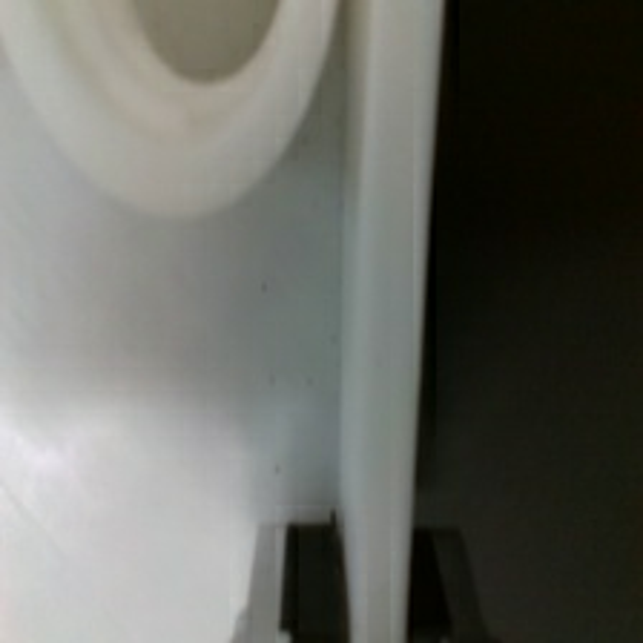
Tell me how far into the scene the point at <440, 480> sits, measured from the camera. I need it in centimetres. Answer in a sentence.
From the viewpoint of this photo, the point at <440, 480> is 10.4cm away.
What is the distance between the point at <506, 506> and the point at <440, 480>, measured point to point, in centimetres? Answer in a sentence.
As the crow flies, the point at <506, 506> to the point at <440, 480> is 1.7cm.
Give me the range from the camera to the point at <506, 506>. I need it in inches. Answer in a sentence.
Measured from the camera, the point at <506, 506> is 4.2in away.
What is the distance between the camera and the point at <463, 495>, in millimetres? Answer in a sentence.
From where the picture was taken, the point at <463, 495> is about 105mm away.
